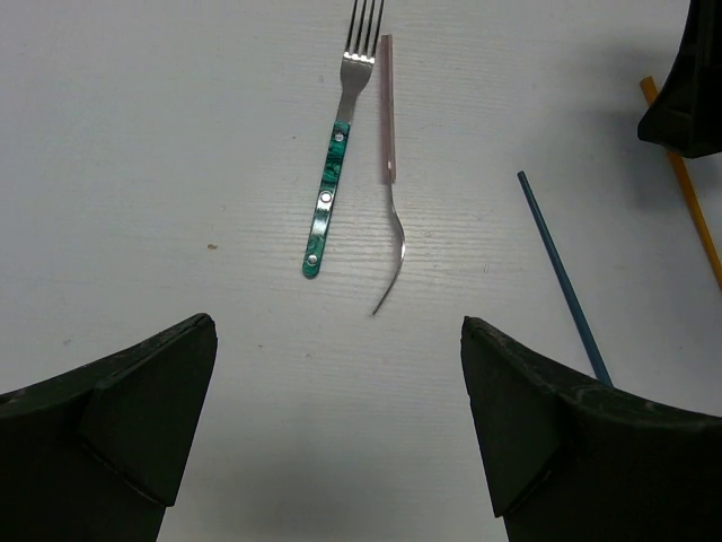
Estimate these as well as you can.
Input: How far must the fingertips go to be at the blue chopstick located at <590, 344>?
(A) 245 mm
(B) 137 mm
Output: A
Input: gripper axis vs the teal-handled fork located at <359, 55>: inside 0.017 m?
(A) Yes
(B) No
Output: B
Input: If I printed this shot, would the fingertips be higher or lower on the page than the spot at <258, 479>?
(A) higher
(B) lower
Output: A
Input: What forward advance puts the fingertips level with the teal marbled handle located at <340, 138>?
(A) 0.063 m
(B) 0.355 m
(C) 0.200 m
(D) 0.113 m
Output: C
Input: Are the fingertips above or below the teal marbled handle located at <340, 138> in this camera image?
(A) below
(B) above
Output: A
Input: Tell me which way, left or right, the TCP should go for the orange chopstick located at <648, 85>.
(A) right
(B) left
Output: A
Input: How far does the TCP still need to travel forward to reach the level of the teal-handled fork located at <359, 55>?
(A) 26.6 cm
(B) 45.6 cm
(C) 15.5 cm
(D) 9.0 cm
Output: A
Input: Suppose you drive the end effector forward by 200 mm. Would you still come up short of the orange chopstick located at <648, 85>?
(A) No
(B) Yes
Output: B
